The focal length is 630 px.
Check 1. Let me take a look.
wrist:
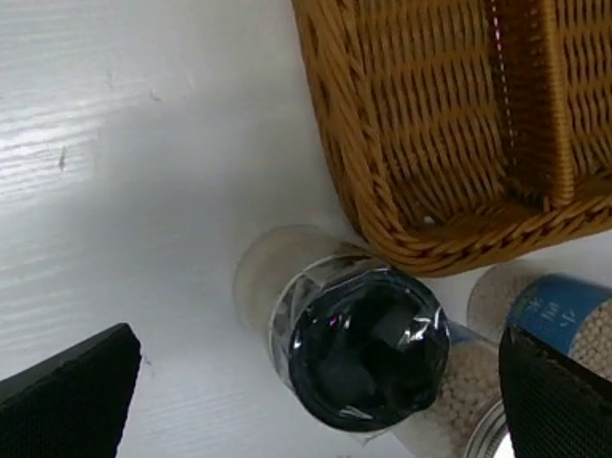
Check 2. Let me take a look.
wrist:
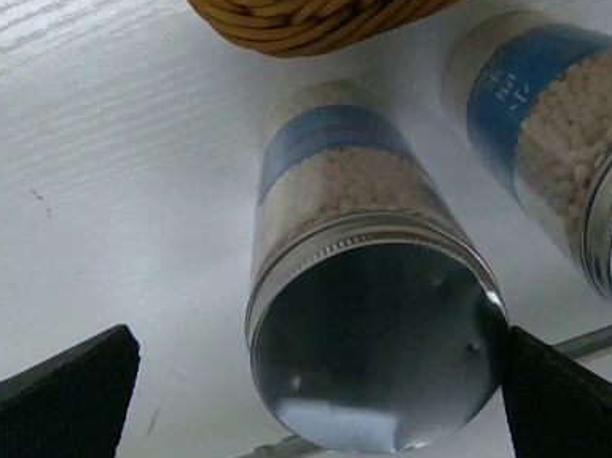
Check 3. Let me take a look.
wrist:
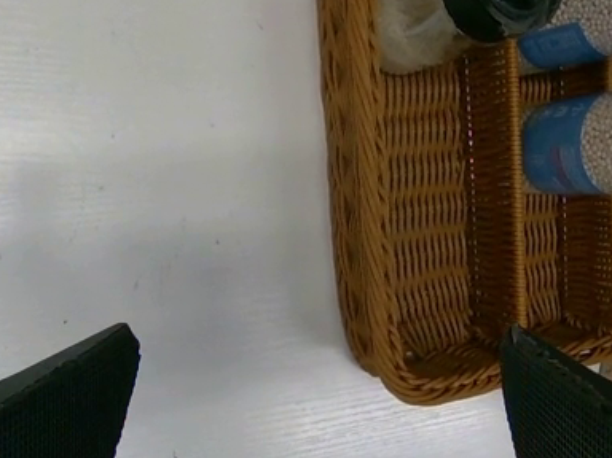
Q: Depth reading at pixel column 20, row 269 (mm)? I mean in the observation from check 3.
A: approx. 321 millimetres
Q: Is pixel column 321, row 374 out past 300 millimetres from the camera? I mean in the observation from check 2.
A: no
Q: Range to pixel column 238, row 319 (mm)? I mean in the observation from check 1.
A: approx. 315 millimetres
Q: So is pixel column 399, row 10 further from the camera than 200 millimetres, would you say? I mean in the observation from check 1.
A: yes
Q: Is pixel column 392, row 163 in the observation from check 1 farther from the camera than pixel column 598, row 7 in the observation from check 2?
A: yes
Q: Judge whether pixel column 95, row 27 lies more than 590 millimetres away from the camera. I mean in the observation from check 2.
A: no
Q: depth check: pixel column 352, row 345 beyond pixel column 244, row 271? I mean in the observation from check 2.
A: no
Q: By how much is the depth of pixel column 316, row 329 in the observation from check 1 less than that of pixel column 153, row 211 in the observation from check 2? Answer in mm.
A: 67 millimetres
